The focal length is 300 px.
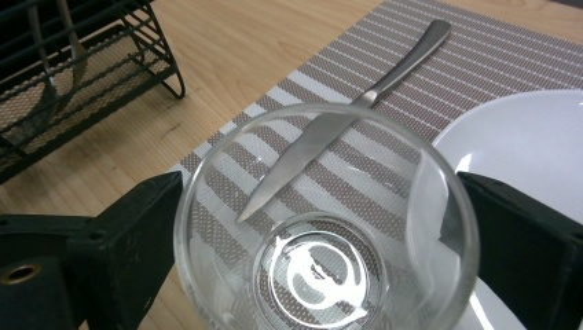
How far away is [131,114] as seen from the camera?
0.220m

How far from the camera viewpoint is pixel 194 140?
201mm

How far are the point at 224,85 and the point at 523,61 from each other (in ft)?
0.731

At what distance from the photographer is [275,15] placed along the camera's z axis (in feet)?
0.913

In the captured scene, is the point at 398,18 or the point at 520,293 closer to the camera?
the point at 520,293

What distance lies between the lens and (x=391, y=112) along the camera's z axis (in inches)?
7.89

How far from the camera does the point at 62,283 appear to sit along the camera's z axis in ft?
0.175

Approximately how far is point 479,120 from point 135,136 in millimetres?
221

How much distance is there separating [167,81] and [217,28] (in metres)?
0.078

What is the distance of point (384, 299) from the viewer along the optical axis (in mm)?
125

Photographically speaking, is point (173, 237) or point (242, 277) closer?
point (173, 237)

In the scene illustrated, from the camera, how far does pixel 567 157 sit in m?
0.165

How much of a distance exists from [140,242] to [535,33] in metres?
0.307

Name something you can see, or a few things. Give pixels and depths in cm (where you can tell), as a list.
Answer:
- knife [344,124]
- clear drinking glass [326,227]
- white plate [523,151]: 16.9 cm

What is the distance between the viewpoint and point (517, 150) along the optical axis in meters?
0.170

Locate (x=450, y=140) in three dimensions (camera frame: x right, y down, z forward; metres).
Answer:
(0.089, -0.014, 0.164)

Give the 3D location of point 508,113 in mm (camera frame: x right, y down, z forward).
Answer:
(128, -31, 174)

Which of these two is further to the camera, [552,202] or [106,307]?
[552,202]
